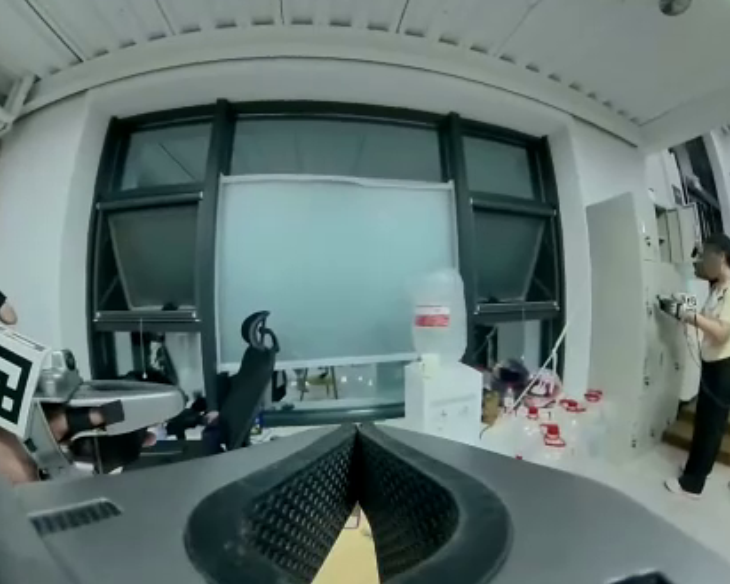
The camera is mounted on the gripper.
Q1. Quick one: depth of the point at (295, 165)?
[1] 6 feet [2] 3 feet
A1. [1] 6 feet

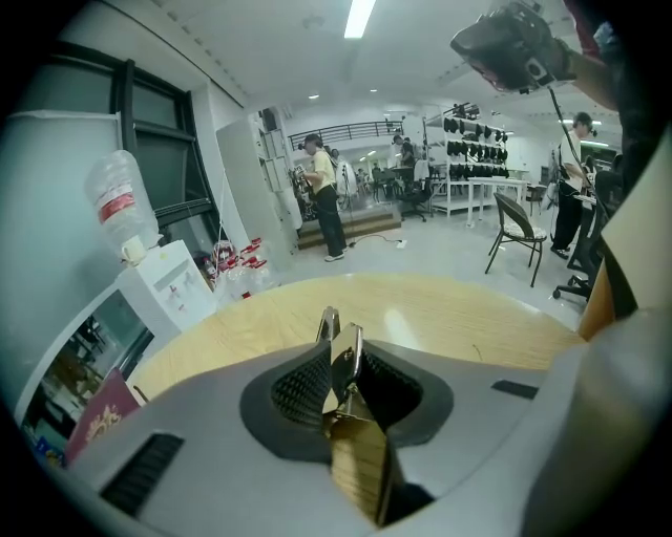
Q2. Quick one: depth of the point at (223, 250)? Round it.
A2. 5 feet

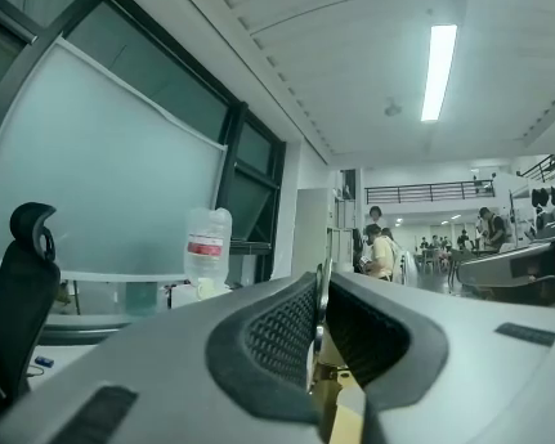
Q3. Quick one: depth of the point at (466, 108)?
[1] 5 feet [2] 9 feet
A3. [1] 5 feet

